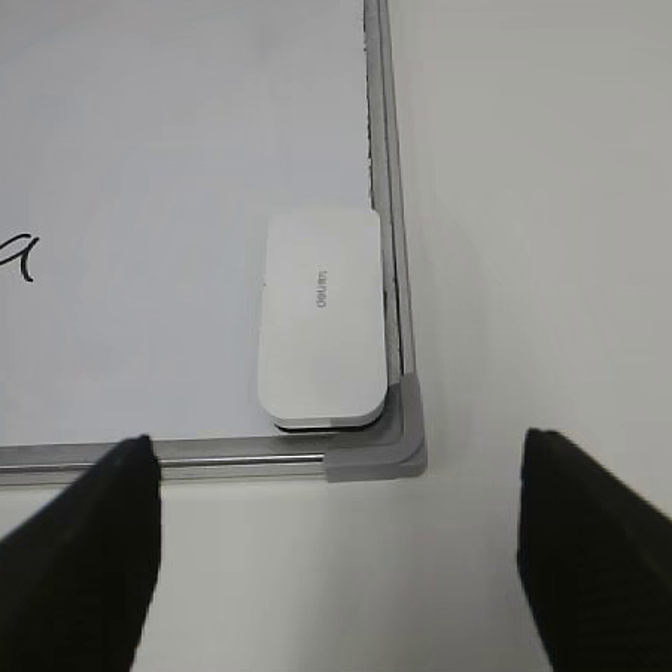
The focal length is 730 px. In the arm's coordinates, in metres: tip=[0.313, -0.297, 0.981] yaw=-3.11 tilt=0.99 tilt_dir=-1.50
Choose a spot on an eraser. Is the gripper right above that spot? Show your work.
Eraser: pixel (321, 316)
Going straight down, the gripper lands at: (355, 670)
Gap right in the image ≈ -0.013 m
Gap up in the image ≈ 0.168 m
Image right, in the arm's axes = (cos(yaw), sin(yaw)) = (cos(-3.11), sin(-3.11)) = (-1.000, -0.032)
Image up, in the arm's axes = (-sin(yaw), cos(yaw)) = (0.032, -1.000)
Move = gap right × image right + gap up × image up = -0.013 × (-1.000, -0.032) + 0.168 × (0.032, -1.000) = (0.018, -0.168) m
Goal = tip + move = (0.313, -0.297) + (0.018, -0.168) = (0.331, -0.465) m
Distance to move = √(0.018² + (-0.168)²) = 0.169 m
Lined up (within 0.02 m)? 0.169 ≥ 0.02, so no
